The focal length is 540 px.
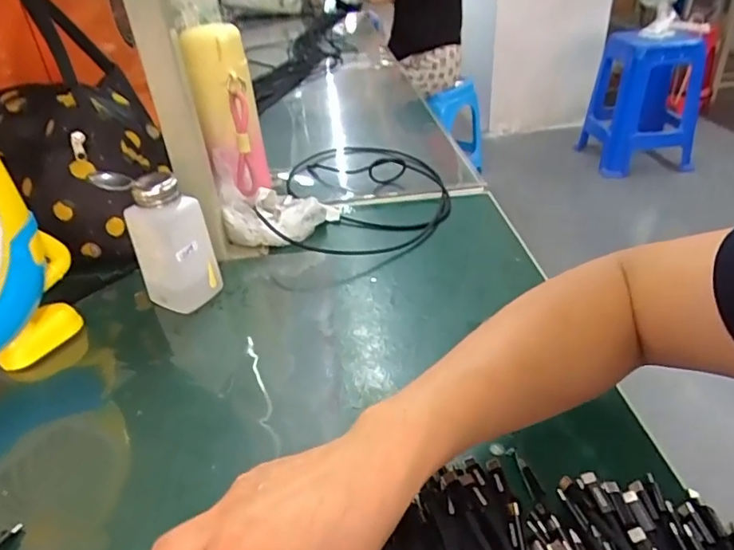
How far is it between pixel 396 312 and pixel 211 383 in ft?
0.841

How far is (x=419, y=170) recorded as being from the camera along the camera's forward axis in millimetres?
709

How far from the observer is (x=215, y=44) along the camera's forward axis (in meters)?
0.560

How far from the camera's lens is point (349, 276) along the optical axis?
54.7 cm

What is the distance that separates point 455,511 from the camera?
300 mm

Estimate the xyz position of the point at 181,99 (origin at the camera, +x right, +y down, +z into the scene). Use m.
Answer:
(-0.175, -0.166, 0.505)

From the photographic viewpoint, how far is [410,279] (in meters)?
0.530

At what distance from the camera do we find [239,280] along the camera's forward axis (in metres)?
0.625

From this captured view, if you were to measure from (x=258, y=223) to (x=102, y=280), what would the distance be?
0.172 meters

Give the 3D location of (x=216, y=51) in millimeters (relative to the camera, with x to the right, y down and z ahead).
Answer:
(-158, -235, 563)

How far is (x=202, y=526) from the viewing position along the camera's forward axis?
262 millimetres

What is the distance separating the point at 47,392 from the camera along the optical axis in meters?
0.499

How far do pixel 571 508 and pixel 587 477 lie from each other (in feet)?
0.090

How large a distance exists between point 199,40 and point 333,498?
48.5 centimetres

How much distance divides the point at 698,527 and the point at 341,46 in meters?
1.557

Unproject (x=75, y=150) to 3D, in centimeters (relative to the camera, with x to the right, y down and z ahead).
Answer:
(-28.4, -12.2, 52.1)

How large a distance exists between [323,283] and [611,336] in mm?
314

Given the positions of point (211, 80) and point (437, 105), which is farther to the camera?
point (437, 105)

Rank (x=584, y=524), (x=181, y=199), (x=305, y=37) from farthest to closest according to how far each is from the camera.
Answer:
(x=305, y=37) > (x=181, y=199) > (x=584, y=524)

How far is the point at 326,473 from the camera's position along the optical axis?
261mm

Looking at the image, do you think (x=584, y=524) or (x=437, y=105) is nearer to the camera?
(x=584, y=524)

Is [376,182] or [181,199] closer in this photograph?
[181,199]

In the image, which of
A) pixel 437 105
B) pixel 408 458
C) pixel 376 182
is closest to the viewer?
pixel 408 458
